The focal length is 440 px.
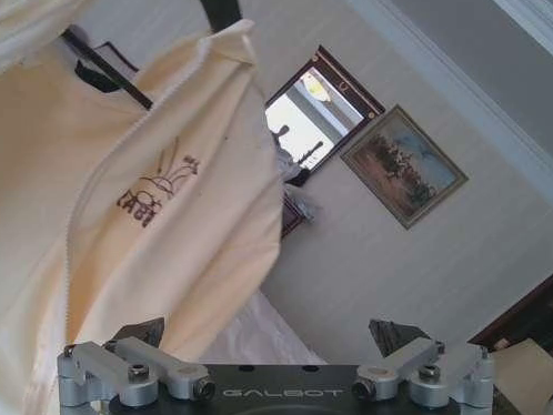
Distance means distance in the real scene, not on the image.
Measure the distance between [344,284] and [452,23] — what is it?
2.074 m

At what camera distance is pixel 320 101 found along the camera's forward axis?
362.8cm

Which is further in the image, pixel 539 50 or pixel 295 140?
pixel 295 140

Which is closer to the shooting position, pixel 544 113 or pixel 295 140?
pixel 544 113

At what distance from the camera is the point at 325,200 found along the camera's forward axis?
365.3 centimetres

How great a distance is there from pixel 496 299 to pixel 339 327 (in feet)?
4.080

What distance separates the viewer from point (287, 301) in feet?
12.040

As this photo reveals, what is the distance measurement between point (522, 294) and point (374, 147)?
1.619m

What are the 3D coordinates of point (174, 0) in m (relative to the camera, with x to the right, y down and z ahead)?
(-0.899, -1.830, 3.850)

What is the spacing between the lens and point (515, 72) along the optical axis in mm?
2956

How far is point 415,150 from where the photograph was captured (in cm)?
356.2

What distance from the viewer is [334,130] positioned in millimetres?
3615

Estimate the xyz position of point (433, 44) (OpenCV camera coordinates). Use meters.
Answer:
(1.222, -1.268, 3.523)

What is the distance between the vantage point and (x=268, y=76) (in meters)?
3.654

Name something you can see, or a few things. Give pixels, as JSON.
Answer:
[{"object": "clothes", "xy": [64, 236]}]

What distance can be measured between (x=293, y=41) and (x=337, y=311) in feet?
7.499

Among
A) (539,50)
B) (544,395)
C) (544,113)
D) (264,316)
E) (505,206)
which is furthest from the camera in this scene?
(505,206)

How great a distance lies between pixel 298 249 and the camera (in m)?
3.672
